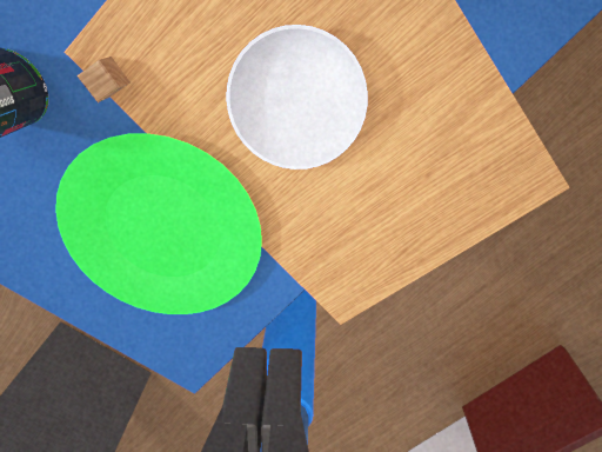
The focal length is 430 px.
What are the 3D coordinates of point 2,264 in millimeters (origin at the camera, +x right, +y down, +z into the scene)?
(-371, 48, 530)

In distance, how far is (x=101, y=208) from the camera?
47.9cm

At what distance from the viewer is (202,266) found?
0.511 metres

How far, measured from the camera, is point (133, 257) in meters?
0.510

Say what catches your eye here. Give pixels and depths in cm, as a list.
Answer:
- plate (159, 224): 48.6 cm
- cube (104, 79): 38.9 cm
- bowl (296, 97): 41.1 cm

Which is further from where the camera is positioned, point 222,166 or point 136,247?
point 136,247

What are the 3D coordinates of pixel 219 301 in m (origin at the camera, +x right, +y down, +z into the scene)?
(-0.100, 0.093, 0.521)

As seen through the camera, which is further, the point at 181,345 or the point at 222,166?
the point at 181,345

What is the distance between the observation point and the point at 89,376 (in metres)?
1.693

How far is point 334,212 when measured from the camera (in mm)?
472

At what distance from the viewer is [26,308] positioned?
5.744 ft

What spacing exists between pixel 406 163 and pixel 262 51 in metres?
0.180

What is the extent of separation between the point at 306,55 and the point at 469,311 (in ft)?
4.884

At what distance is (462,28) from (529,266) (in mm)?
1377

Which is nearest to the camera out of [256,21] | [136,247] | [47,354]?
[256,21]

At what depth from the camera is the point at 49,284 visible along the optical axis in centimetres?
54.2

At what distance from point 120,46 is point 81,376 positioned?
5.357 feet

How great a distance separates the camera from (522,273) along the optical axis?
154.9cm
